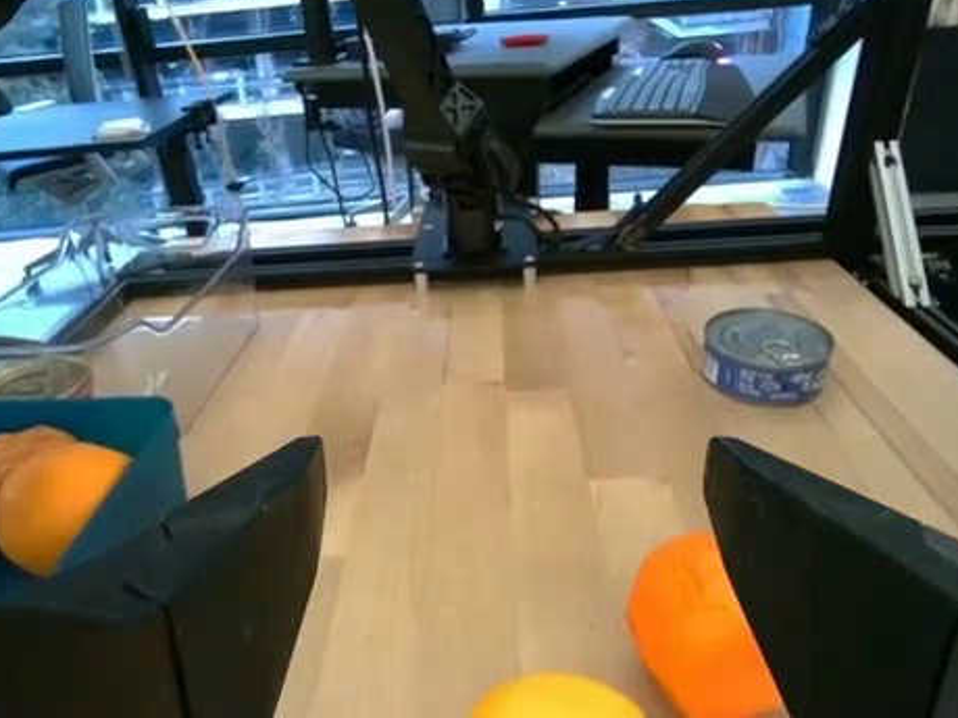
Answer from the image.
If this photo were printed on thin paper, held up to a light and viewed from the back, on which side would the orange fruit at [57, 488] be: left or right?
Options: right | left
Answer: right
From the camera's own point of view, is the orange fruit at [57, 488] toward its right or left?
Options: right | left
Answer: left
